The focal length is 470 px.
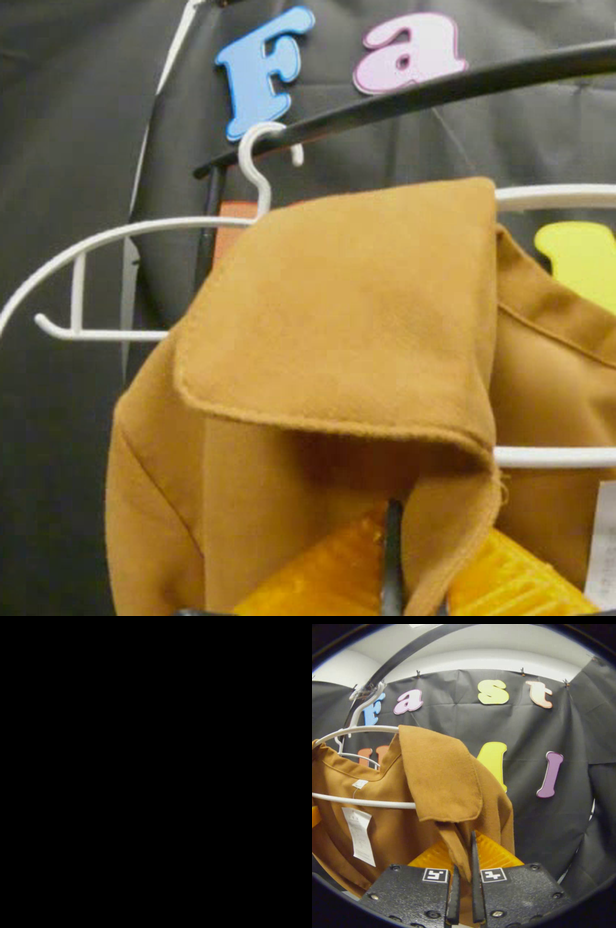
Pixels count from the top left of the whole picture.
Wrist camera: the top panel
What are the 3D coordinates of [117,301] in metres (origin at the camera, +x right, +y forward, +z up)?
(-0.385, 0.875, 0.013)

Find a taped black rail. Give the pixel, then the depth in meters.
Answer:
(506, 77), 0.159 meters

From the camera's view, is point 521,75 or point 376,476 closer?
point 376,476

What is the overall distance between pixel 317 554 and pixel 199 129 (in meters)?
0.955

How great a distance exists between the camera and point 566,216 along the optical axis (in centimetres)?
55.1

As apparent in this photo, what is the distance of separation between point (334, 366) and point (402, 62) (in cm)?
81.8

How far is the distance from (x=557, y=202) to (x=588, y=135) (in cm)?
61.3

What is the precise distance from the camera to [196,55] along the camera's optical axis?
914 mm

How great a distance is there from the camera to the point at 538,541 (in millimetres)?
124

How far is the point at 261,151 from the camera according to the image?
0.320 m

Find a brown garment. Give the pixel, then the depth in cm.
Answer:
[347,351], 7.9 cm

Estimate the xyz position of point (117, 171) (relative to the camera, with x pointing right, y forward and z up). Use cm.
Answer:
(-40.4, 85.9, 30.6)

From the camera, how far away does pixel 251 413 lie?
7.0 cm

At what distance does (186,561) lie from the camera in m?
0.132

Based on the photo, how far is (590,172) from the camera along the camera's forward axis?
0.545 metres

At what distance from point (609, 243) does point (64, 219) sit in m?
0.924

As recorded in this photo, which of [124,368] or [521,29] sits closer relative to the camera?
[521,29]

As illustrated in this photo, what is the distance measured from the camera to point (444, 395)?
7.2 centimetres
